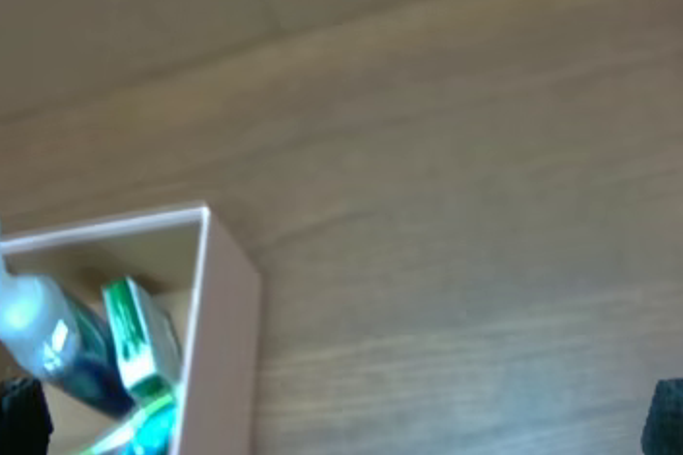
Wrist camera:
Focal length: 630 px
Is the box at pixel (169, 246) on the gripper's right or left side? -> left
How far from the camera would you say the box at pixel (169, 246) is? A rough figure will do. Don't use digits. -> forty-seven centimetres
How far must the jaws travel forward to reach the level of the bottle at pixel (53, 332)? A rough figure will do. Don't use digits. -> twenty-five centimetres
